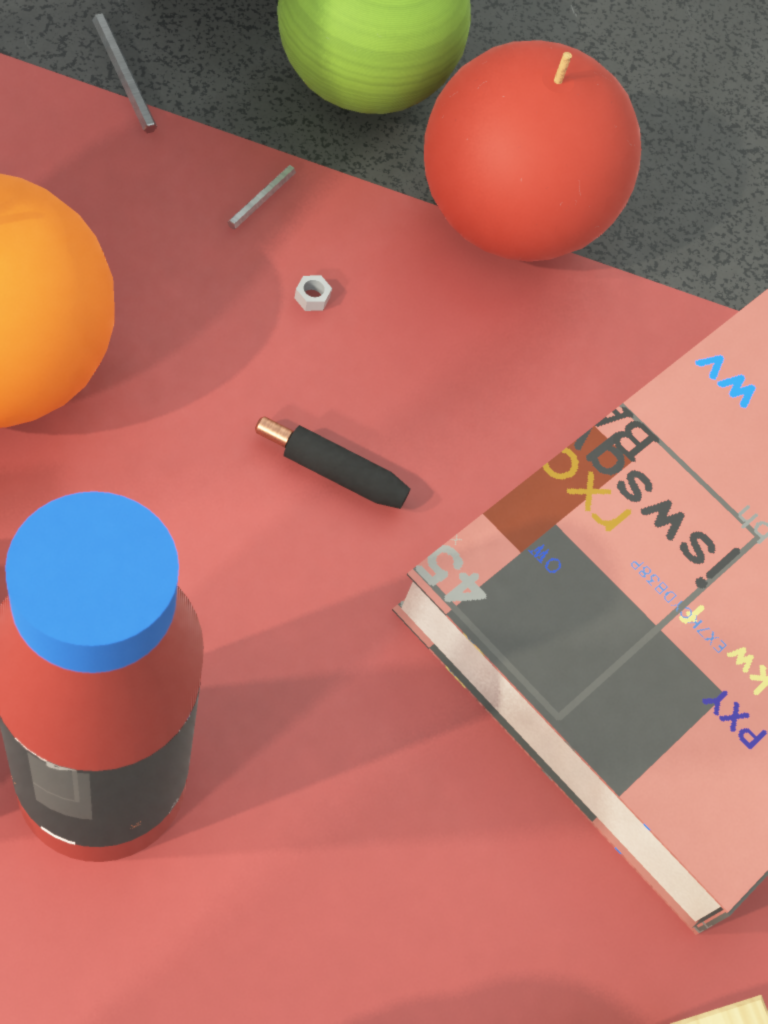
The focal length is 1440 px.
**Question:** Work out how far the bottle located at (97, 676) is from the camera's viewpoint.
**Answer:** 26.2 cm

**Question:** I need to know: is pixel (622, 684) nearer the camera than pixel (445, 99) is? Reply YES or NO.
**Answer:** YES

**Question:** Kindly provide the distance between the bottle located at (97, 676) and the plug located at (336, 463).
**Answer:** 15.6 cm

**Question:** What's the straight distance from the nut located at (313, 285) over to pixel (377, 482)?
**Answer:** 7.4 cm

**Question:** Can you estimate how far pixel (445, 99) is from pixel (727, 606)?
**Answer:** 17.1 cm

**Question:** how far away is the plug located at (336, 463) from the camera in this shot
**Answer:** 40.7 cm

